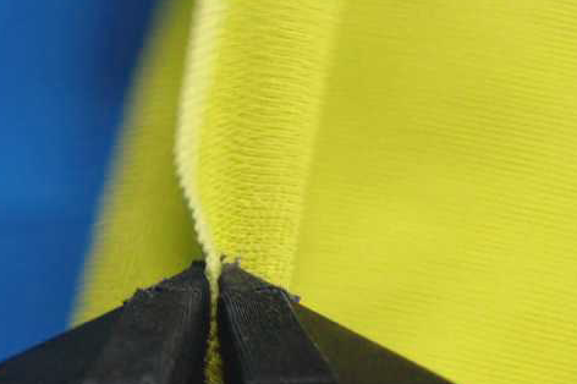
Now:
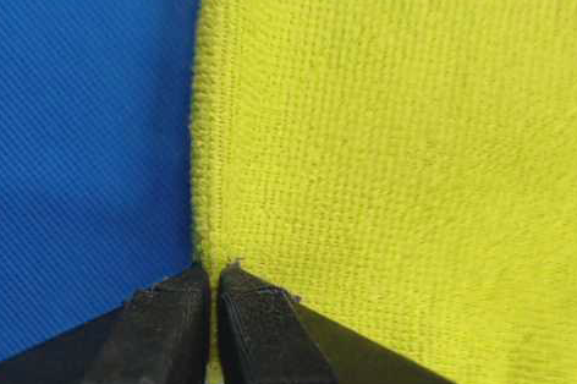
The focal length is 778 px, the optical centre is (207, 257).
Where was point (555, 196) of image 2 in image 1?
out of view
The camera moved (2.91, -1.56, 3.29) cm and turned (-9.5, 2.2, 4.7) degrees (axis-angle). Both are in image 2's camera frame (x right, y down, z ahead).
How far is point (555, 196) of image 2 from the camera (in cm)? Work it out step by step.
Same point in image 1: out of view, so can't triangulate
Estimated depth ≈ 16.4 cm
